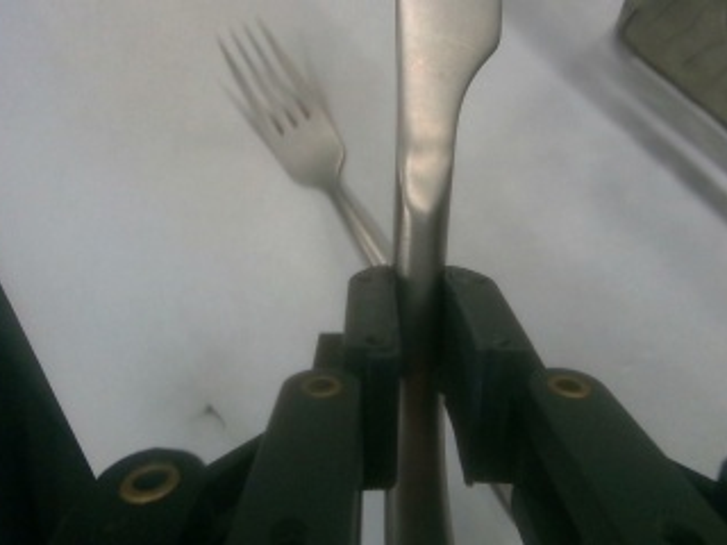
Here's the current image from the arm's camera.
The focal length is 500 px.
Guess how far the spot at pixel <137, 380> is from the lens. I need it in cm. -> 17.8 cm
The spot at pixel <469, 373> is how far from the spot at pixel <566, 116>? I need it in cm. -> 13.4 cm
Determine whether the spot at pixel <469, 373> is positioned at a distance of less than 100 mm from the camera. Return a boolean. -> true
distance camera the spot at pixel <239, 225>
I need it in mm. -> 187 mm
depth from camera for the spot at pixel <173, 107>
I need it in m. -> 0.206 m
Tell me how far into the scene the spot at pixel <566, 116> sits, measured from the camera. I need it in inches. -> 6.9 in
